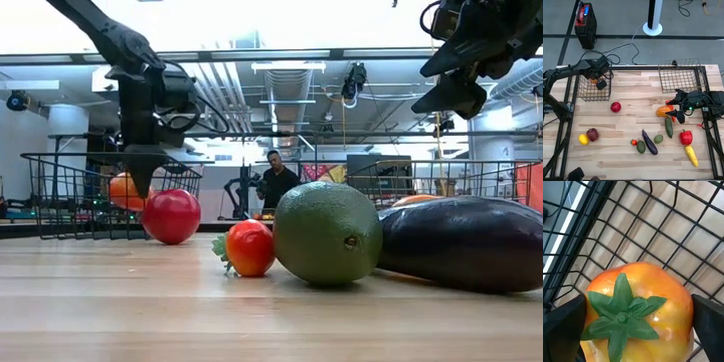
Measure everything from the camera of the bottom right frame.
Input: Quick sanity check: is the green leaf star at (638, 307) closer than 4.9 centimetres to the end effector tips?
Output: Yep
